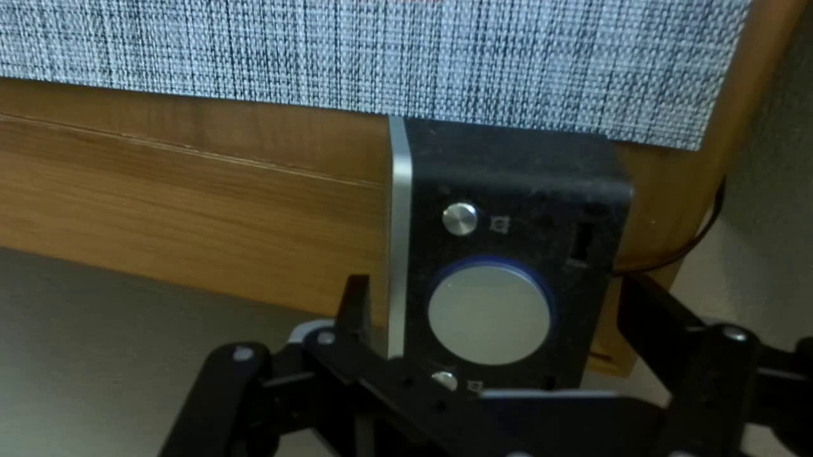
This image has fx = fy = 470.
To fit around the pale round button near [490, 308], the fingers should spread 4 centimeters.
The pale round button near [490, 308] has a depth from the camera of 14 centimeters.
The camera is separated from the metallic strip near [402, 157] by 14 centimeters.
